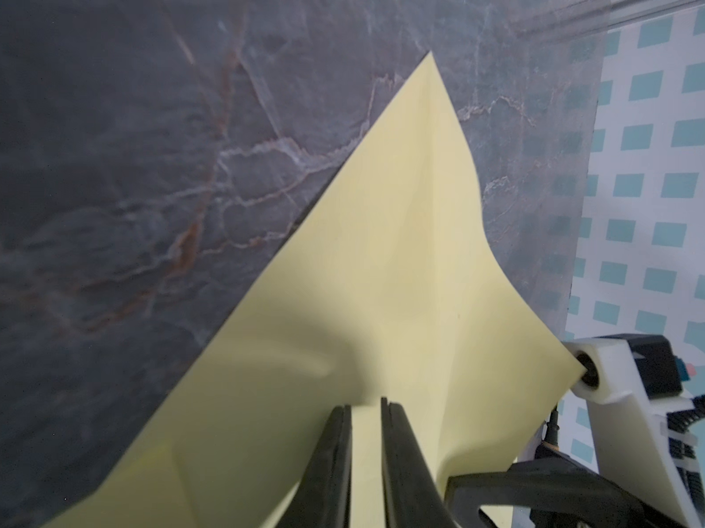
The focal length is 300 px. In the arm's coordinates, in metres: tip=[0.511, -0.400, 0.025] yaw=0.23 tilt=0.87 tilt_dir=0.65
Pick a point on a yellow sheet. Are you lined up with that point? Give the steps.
Yellow sheet: at (383, 306)
Going straight down, the gripper lands at: (350, 419)
Error right in the image ≈ 0.016 m
Error up in the image ≈ 0.032 m
Image right, in the arm's axes = (cos(yaw), sin(yaw)) = (cos(0.23), sin(0.23)) = (0.974, 0.228)
Image up, in the arm's axes = (-sin(yaw), cos(yaw)) = (-0.228, 0.974)
Move = error right × image right + error up × image up = 0.016 × (0.974, 0.228) + 0.032 × (-0.228, 0.974) = (0.008, 0.035) m
Goal = tip + move = (0.511, -0.400) + (0.008, 0.035) = (0.519, -0.365) m
Length of the move = √(0.008² + 0.035²) = 0.036 m
Lined up (within 0.02 m)? 0.036 ≥ 0.02, so no
